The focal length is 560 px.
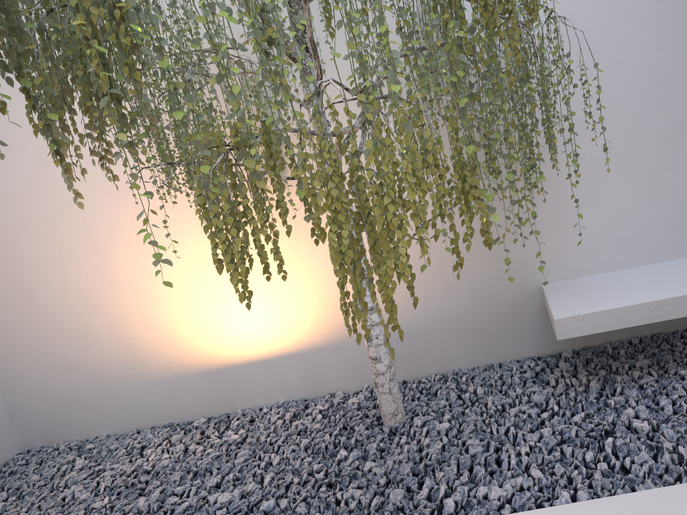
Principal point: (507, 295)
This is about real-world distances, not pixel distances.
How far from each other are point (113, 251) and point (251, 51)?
1.32 m

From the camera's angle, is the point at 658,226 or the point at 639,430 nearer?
the point at 639,430

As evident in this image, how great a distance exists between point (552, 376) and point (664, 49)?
176cm

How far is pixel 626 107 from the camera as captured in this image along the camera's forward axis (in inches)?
116

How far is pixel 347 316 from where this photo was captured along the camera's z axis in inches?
69.4

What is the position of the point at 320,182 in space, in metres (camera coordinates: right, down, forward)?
(-0.48, -0.29, 1.46)

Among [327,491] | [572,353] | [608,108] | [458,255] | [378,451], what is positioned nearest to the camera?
[458,255]

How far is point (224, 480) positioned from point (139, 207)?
1.59 meters

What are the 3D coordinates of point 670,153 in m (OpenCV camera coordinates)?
(0.89, -0.76, 3.02)

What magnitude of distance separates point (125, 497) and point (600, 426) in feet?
7.11

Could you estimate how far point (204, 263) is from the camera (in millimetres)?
3124

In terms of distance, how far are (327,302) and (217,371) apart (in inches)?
30.5

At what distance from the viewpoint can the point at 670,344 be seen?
309 cm

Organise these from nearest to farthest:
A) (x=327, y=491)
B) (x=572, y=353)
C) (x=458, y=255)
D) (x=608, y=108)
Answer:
(x=458, y=255) → (x=327, y=491) → (x=608, y=108) → (x=572, y=353)

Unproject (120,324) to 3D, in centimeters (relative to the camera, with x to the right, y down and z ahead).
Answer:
(-216, 17, 320)

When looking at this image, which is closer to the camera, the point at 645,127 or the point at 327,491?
the point at 327,491

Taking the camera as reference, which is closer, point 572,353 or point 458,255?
point 458,255

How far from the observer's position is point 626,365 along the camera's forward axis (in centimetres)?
287

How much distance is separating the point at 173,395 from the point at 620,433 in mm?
2621

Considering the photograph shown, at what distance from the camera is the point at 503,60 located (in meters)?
2.89

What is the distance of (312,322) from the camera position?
321cm

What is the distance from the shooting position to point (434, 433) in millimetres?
2585

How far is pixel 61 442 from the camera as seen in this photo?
10.9 feet
